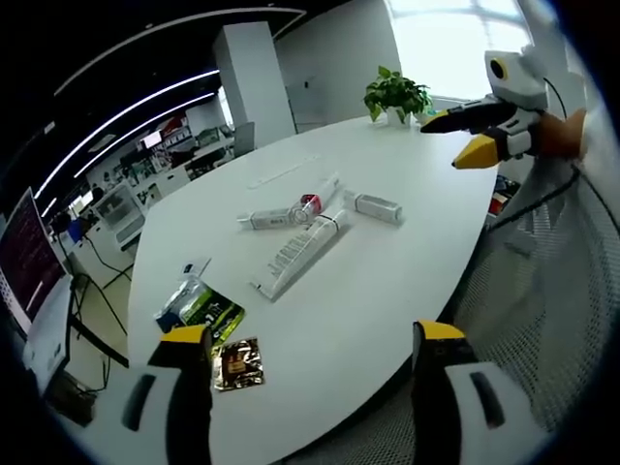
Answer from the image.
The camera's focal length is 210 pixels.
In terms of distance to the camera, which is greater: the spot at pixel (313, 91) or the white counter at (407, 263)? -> The farther one is the spot at pixel (313, 91).
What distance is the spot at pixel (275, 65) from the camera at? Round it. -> Maybe 8 feet.
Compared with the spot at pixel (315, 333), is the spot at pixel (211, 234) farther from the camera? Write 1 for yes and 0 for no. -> 1
